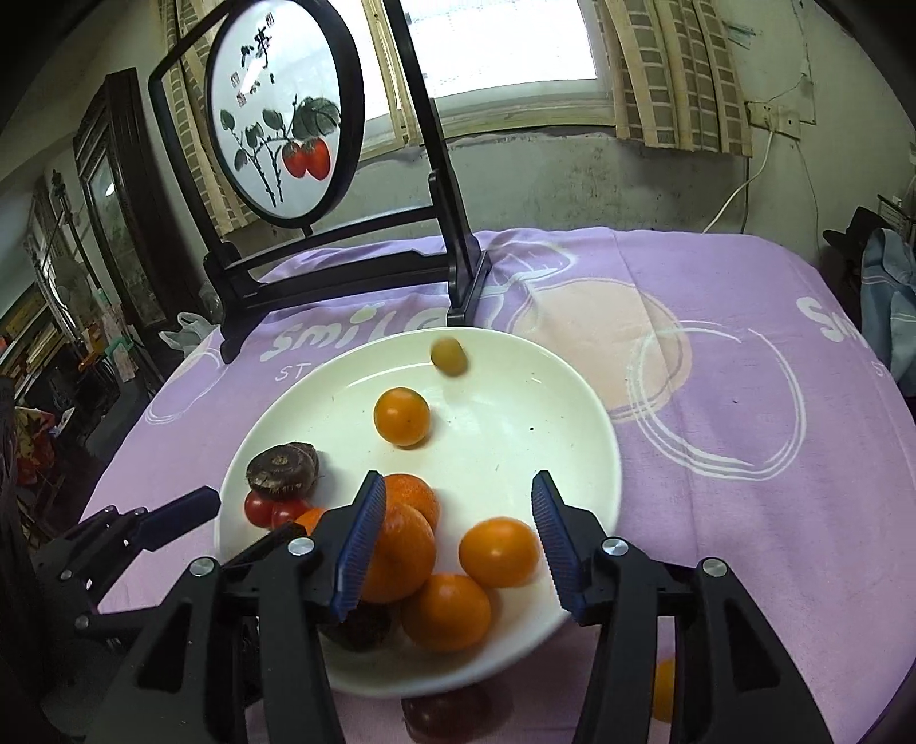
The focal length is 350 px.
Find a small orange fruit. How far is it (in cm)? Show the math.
Location: (401, 415)
Opposite edges: (375, 403), (429, 430)
Apparent span = √((429 − 375)² + (430 − 403)²) = 60 px
Actual span ≈ 3.9 cm
Depth = focal length × actual span / apparent span = 350 × 3.9 / 60 = 22.8 cm
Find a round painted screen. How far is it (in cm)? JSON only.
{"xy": [281, 115], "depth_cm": 23.2}
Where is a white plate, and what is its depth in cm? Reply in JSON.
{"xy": [550, 401], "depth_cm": 22.3}
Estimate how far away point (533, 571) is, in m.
0.144
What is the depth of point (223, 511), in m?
0.188
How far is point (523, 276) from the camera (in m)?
0.360
